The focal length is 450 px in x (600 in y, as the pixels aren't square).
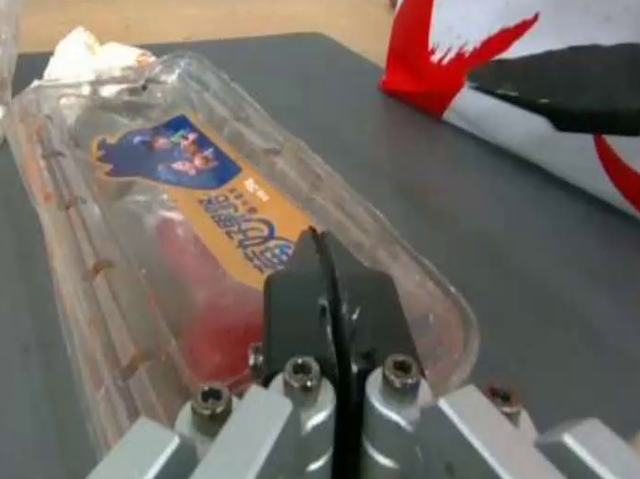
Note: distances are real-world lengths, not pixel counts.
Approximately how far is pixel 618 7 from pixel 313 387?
22.8 centimetres

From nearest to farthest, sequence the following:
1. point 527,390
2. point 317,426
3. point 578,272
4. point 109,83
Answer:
1. point 317,426
2. point 527,390
3. point 578,272
4. point 109,83

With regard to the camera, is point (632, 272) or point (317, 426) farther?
point (632, 272)

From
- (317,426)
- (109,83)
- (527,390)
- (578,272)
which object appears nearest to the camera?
(317,426)

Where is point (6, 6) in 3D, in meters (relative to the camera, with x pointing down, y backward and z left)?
(-0.096, -0.235, 0.172)

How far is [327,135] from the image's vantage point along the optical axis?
0.31m

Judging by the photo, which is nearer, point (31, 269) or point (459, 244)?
point (31, 269)

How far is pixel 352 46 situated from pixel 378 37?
0.193 feet

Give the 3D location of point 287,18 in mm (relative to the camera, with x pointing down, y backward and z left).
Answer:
(-195, -535, 40)

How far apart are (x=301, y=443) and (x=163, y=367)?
8.7cm

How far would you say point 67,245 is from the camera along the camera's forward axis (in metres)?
0.19

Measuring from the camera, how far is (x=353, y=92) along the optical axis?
0.38m

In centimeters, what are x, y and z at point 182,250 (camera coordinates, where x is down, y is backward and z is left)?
(0.3, -19.3, 6.0)

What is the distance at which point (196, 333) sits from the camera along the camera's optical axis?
0.17 m

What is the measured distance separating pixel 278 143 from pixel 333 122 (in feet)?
0.15

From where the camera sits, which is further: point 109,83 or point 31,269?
point 109,83

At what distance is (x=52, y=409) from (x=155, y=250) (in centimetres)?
7.1

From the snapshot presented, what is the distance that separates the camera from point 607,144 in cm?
26.6

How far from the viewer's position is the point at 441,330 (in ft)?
0.64

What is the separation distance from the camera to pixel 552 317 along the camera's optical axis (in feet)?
0.68

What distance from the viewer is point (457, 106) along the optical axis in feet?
1.09

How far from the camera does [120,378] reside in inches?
6.00

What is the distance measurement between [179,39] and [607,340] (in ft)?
1.25
